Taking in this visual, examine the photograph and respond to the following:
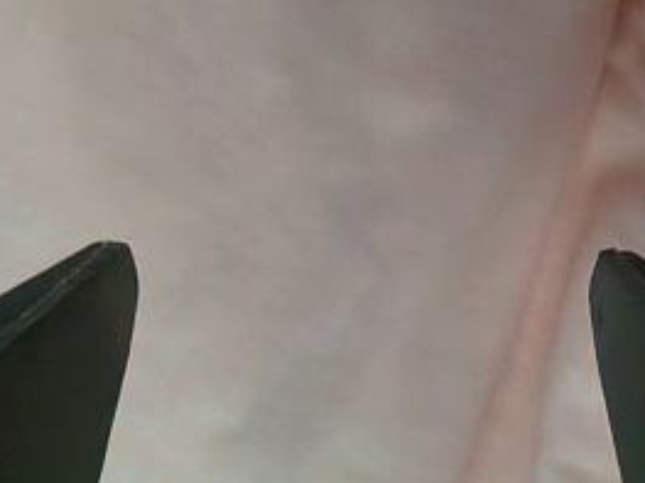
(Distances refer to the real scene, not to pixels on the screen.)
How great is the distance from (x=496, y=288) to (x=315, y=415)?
0.212 ft

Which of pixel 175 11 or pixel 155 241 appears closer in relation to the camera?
pixel 175 11

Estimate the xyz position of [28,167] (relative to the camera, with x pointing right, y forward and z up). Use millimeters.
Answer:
(-74, 246, 19)

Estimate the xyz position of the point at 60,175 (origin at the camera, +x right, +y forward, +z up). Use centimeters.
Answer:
(-6.5, 24.3, 1.7)

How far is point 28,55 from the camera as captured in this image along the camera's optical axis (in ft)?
0.753

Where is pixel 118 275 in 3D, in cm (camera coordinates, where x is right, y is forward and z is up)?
(-3.0, 14.4, -0.5)

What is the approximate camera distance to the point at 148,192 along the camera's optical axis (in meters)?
0.236

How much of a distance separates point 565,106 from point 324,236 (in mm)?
65

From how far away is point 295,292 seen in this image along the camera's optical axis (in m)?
0.236

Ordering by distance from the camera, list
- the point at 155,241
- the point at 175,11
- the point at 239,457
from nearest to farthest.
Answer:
the point at 175,11, the point at 155,241, the point at 239,457

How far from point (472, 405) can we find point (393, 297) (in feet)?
0.109

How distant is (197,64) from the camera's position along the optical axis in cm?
21.5

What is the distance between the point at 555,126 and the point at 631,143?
1.6 cm

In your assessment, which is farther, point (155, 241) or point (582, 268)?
point (155, 241)

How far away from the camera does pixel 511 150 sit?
19.9 centimetres

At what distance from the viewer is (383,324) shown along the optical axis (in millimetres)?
231

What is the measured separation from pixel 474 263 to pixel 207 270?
68 mm

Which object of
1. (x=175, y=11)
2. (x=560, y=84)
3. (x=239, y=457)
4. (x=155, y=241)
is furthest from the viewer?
(x=239, y=457)

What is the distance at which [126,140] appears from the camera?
23.2cm

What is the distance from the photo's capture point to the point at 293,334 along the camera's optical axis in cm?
24.2

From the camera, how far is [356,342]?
9.32 inches

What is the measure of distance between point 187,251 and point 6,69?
6.2 centimetres
